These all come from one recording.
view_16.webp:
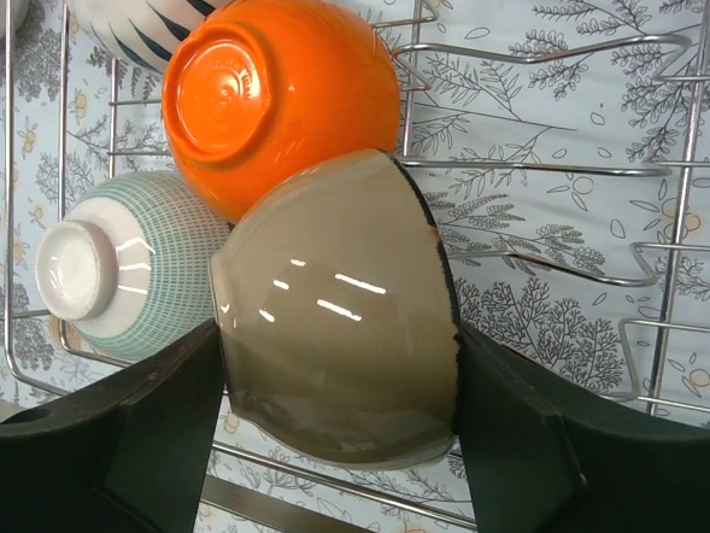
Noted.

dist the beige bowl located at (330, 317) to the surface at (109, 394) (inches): 2.0
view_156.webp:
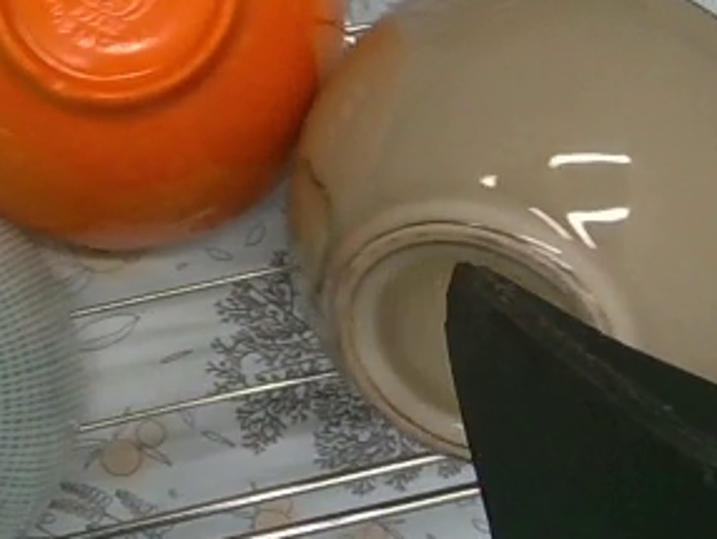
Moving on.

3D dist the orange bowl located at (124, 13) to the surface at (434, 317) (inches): 3.5
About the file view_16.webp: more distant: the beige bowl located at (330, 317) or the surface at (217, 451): surface at (217, 451)
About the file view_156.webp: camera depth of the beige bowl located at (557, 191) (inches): 6.9
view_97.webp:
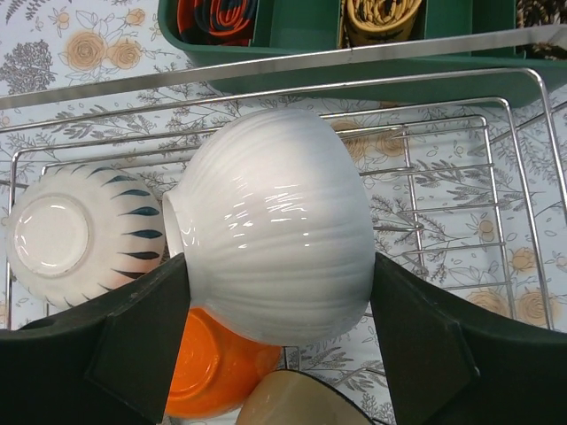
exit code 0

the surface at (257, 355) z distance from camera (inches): 8.9
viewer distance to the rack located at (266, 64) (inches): 7.8
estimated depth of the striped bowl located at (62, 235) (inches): 8.9
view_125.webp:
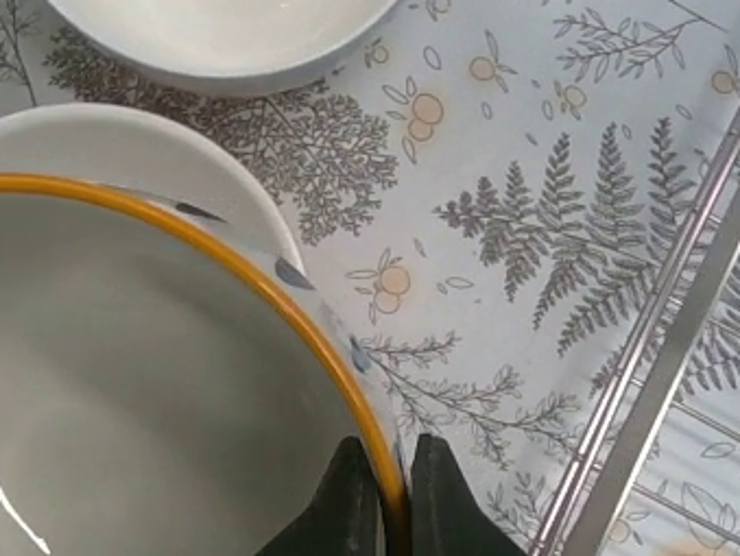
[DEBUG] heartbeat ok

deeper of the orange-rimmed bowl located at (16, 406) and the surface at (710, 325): surface at (710, 325)
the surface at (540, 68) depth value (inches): 11.9
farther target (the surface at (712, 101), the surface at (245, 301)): surface at (712, 101)
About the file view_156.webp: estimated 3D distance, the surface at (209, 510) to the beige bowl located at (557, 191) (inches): 6.3
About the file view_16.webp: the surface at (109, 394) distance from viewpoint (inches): 3.3
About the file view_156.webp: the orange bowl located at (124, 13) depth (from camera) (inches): 7.8
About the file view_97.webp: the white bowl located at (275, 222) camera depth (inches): 4.9
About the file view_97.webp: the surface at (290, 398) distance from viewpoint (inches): 7.3
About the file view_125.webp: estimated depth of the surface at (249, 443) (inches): 6.4
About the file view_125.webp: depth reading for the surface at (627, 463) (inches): 7.4
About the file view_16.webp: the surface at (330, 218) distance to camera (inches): 4.8
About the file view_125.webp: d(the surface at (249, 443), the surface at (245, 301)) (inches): 1.2
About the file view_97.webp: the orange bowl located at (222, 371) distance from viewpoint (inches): 8.2
